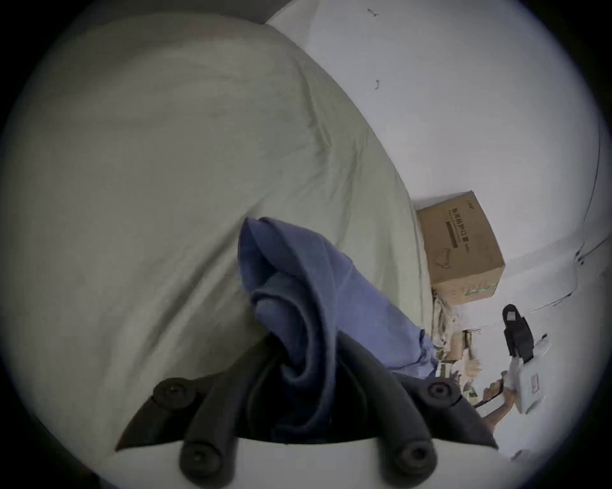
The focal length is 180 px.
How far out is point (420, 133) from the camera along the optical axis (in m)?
0.735

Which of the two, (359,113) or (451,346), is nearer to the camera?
(359,113)

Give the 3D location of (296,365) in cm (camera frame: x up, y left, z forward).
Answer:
(-6.0, 0.5, 7.7)

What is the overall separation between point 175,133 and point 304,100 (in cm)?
25.6

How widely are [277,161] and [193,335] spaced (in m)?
0.154

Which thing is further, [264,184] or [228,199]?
[264,184]

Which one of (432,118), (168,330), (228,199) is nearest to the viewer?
(168,330)

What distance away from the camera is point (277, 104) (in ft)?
0.611

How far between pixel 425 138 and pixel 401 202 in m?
0.508

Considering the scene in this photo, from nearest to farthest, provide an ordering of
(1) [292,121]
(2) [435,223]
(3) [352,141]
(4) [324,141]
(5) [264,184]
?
(5) [264,184]
(1) [292,121]
(4) [324,141]
(3) [352,141]
(2) [435,223]

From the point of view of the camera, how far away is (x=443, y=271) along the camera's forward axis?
853 millimetres

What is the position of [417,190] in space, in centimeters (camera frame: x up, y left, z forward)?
(37.6, -75.9, 105.6)

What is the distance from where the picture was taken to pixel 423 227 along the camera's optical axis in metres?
1.094

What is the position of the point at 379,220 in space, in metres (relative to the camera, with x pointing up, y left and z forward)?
(0.048, -0.142, 0.334)

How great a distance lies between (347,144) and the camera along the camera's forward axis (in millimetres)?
331

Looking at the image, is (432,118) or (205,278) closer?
(205,278)

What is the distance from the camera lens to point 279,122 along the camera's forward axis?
178mm

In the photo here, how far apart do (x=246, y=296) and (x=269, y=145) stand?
137mm

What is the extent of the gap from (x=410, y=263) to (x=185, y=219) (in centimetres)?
55.0

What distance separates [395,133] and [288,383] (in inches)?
43.14

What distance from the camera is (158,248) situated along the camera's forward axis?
0.243 feet

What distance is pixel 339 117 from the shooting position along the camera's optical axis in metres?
0.371
